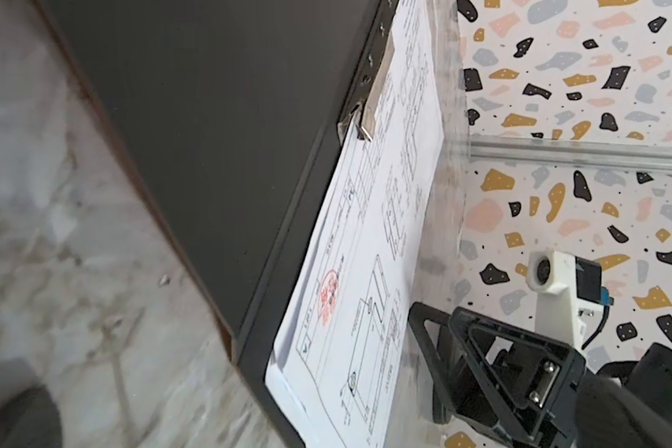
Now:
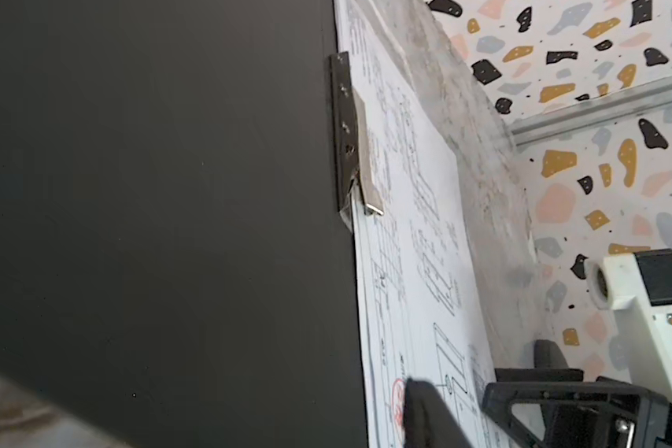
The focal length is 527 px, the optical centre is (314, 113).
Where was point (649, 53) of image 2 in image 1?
[606, 117]
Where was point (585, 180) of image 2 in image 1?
[515, 205]
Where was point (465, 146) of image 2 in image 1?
[446, 133]
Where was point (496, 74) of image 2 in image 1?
[478, 85]
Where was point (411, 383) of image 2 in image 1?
moved
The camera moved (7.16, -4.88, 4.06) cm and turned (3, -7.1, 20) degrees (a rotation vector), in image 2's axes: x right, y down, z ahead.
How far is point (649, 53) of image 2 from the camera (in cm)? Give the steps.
In image 1: (606, 117)
Lens distortion: small
With the camera's turn undone = (606, 117) rotated by (-3, 7.1, -20) degrees = (682, 26)
Parallax in x = 682 - 649 = 33 px
Pixels from centre = 682 - 314 = 368 px
Depth = (focal length × move right - pixels from centre × move ahead) / parallax = (527 × 7.16 - 368 × 4.06) / 33 = (3773.32 - 1494.08) / 33 = 2279.24 / 33 = 69.1 cm
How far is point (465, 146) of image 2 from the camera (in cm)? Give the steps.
In image 1: (446, 133)
Lens distortion: small
With the camera's turn undone = (446, 133) rotated by (-3, 7.1, -20) degrees = (521, 102)
Parallax in x = 521 - 465 = 56 px
Pixels from centre = 521 - 314 = 207 px
Depth = (focal length × move right - pixels from centre × move ahead) / parallax = (527 × 7.16 - 207 × 4.06) / 56 = (3773.32 - 840.42) / 56 = 2932.9 / 56 = 52.4 cm
